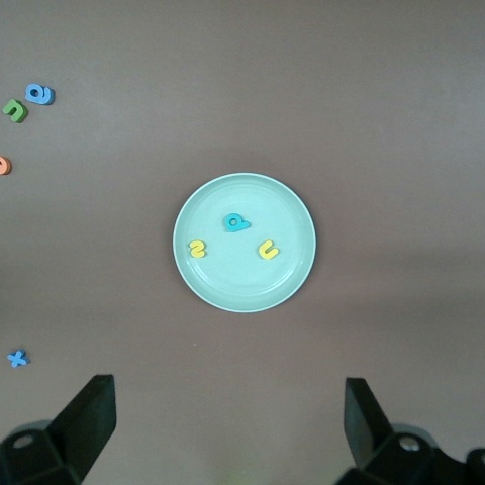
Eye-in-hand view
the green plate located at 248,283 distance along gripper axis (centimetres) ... 41.2
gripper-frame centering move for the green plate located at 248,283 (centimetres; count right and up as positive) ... (-0.2, -4.6)
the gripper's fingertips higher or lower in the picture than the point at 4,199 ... lower
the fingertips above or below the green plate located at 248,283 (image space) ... below
